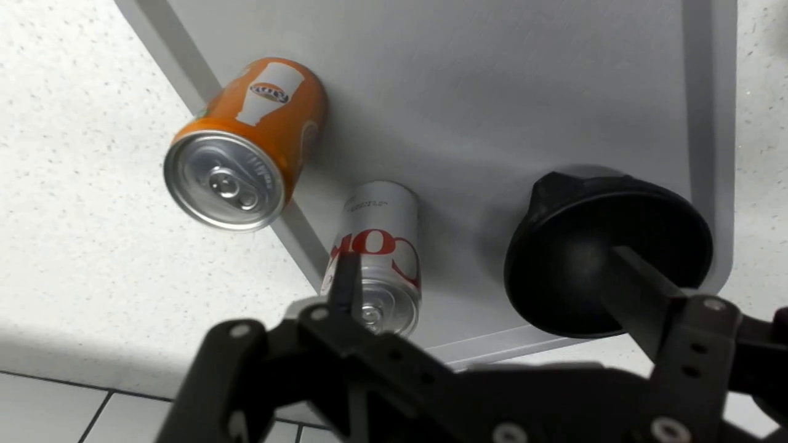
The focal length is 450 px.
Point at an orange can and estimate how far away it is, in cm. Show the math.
Location: (239, 149)
Edges: (195, 118), (301, 165)
Span in the image = √((301 - 195)² + (165 - 118)²) = 116 px
Physical span ≈ 5.0 cm
Distance from the camera = focal length × physical span / span in the image = 450 × 5.0 / 116 = 19.4 cm
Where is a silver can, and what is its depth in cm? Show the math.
Location: (378, 225)
Edges: (333, 244), (419, 266)
Span in the image = √((419 - 333)² + (266 - 244)²) = 89 px
Physical span ≈ 5.2 cm
Distance from the camera = focal length × physical span / span in the image = 450 × 5.2 / 89 = 26.3 cm
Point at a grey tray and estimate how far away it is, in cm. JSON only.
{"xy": [490, 93], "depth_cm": 27.9}
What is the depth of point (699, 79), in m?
0.264
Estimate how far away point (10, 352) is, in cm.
44.9
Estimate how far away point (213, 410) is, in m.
0.081
